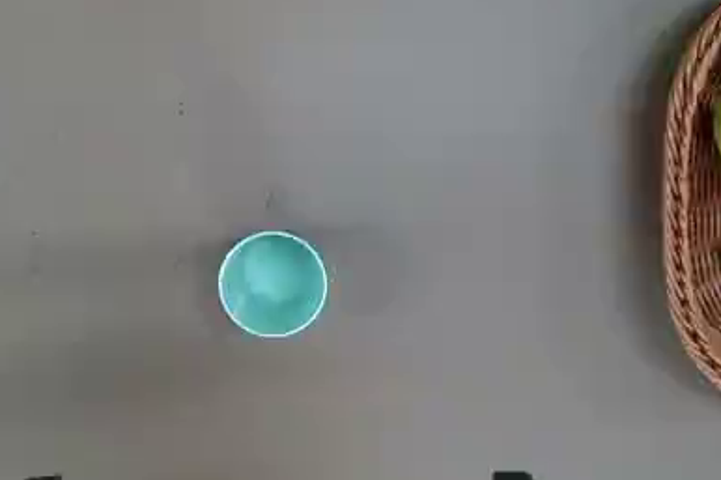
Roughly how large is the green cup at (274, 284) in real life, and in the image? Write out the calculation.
True span ≈ 8.5 cm
Edges: (219, 284), (327, 284)
Span in pixels = 327 - 219 = 108 px
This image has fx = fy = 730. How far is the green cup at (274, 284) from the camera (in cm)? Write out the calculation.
Depth = focal length · true span / span in pixels = 730 · 8.5 / 108 = 57.5 cm
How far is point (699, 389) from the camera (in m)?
0.610
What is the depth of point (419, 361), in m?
0.608
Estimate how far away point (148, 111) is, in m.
0.583
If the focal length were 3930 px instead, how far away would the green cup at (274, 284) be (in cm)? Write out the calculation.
Depth = focal length · true span / span in pixels = 3930 · 8.5 / 108 = 309.3 cm
